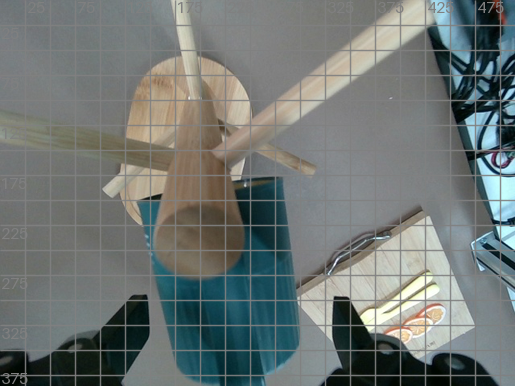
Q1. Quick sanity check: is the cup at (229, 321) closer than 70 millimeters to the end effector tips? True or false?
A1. true

